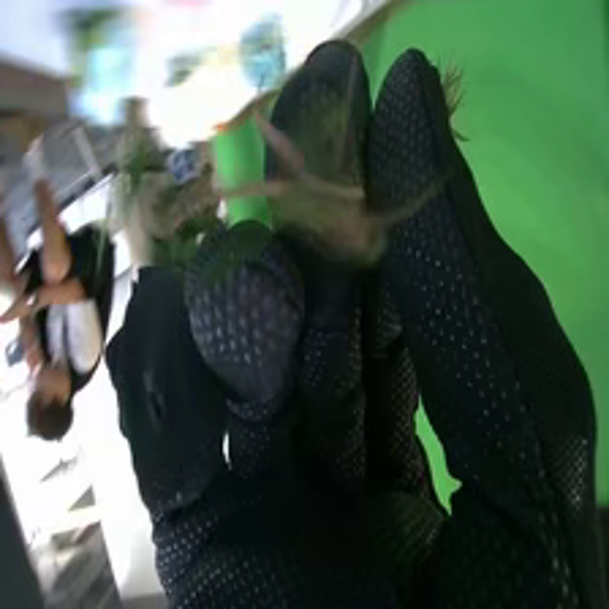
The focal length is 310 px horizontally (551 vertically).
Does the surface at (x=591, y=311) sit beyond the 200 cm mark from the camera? no
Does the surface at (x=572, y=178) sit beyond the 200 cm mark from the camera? no
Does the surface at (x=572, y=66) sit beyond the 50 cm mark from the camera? yes
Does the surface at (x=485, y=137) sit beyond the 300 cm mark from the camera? no
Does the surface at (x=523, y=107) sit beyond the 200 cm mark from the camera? no
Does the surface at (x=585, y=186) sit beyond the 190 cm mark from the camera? no
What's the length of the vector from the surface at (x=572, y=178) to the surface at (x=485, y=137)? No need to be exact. It comes to 28 cm.
